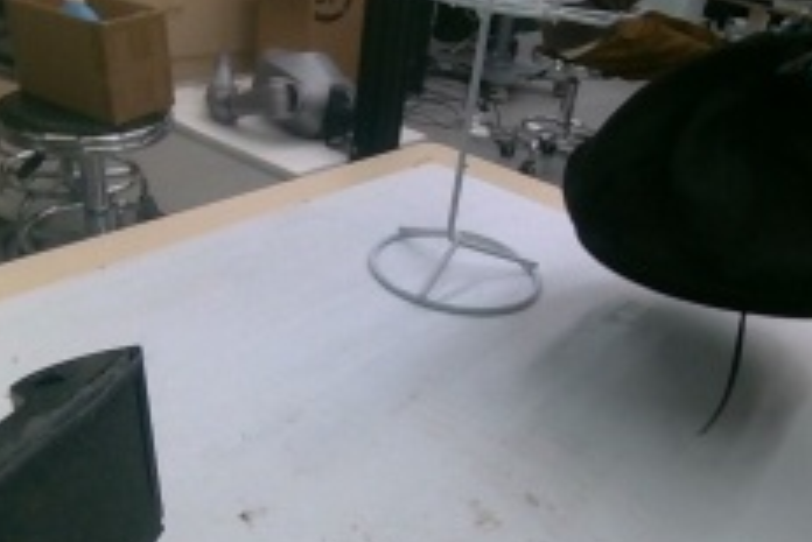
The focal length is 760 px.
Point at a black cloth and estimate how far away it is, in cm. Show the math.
Pixel: (743, 201)
Opposite edges: (679, 68), (799, 317)
Apparent size = √((799 − 679)² + (317 − 68)²) = 276 px
Actual size ≈ 16.4 cm
Depth = focal length × actual size / apparent size = 760 × 16.4 / 276 = 45.2 cm
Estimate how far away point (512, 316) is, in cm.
56.2
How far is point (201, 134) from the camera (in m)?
2.607
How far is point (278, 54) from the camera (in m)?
2.716
